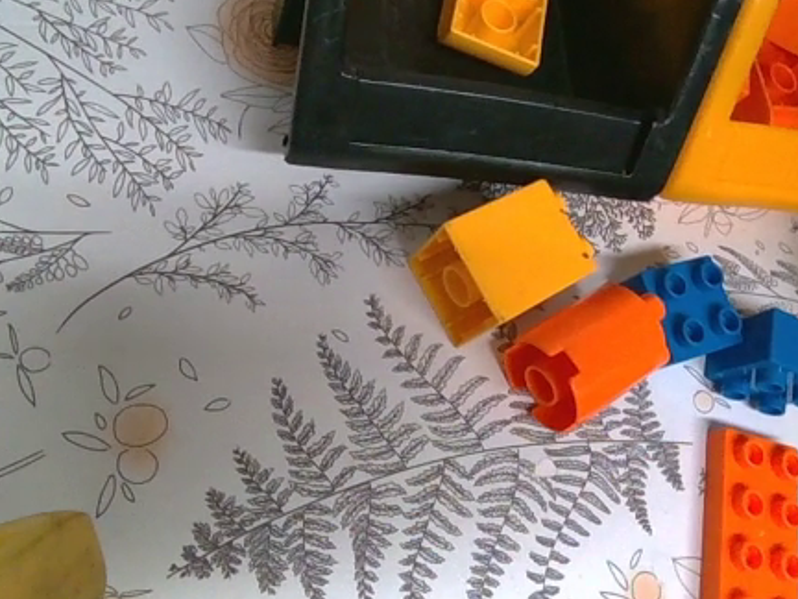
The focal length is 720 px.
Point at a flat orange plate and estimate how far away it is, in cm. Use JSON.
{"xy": [754, 531], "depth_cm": 23.0}
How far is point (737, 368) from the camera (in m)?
0.238
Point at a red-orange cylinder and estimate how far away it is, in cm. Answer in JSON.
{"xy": [586, 357], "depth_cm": 20.2}
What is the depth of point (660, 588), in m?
0.222
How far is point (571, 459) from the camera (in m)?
0.225
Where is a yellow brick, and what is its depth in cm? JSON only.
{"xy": [497, 261], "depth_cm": 20.0}
